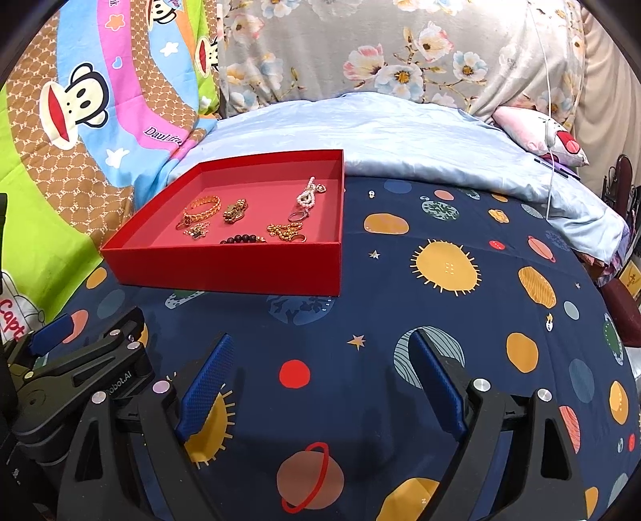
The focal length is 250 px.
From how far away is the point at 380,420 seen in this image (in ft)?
0.39

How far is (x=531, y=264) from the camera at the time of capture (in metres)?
0.20

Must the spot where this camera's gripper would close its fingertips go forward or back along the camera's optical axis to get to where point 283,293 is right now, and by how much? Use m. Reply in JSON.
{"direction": "forward", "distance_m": 0.058}

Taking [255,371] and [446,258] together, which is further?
[446,258]

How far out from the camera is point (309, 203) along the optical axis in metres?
0.30

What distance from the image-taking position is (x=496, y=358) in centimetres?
13.4

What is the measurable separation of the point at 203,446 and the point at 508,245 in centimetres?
33.9

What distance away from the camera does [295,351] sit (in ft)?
0.51

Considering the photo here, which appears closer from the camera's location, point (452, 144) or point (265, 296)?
point (265, 296)

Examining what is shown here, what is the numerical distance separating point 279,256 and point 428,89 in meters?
1.13

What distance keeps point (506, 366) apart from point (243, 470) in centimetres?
17.9

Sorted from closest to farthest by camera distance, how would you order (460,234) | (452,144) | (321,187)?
1. (460,234)
2. (321,187)
3. (452,144)

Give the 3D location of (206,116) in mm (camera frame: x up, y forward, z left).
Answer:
(521, 658, 394)

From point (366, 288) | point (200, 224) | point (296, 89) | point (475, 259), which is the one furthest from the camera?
point (296, 89)

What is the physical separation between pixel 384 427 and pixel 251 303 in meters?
0.13

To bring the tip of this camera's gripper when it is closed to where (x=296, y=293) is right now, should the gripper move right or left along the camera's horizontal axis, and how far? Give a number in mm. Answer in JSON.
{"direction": "left", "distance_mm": 21}

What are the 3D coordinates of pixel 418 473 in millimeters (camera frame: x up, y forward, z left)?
(-107, 91, -51)

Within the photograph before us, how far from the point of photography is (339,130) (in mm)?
505

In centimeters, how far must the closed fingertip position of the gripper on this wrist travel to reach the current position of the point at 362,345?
3.8

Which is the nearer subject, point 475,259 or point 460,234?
point 475,259

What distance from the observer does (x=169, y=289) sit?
19.7 cm

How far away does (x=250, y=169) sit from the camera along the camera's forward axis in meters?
0.35

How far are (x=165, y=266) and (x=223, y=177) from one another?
23.8 cm

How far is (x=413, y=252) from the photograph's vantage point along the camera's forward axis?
0.22 m

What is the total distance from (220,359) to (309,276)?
0.09 meters

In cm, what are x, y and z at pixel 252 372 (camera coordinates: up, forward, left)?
(-6.5, 14.3, 4.4)

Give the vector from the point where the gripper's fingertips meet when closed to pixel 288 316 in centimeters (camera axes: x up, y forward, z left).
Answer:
(0.3, 4.6, 2.5)
